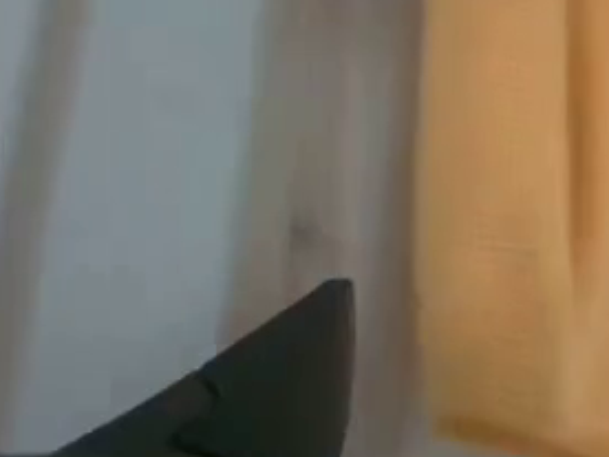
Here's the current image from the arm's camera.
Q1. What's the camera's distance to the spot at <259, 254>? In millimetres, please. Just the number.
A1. 139

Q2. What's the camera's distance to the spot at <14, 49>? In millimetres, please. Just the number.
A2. 138

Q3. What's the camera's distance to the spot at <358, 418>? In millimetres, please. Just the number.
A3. 138

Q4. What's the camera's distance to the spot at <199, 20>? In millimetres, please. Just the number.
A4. 142

